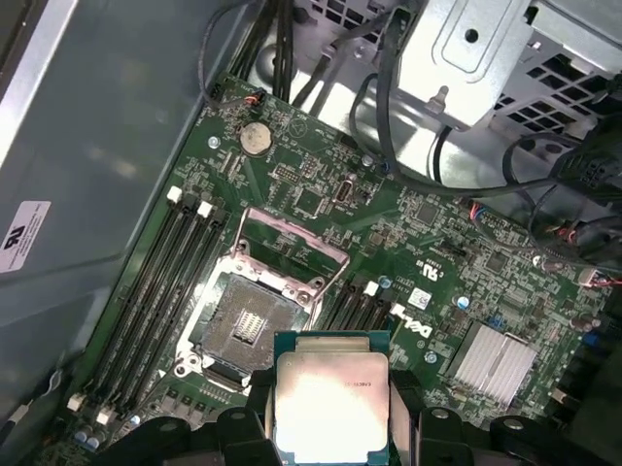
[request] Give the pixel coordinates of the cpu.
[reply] 329,400
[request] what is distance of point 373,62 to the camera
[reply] 26.6 centimetres
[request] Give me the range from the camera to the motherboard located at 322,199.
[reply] 25.8 centimetres
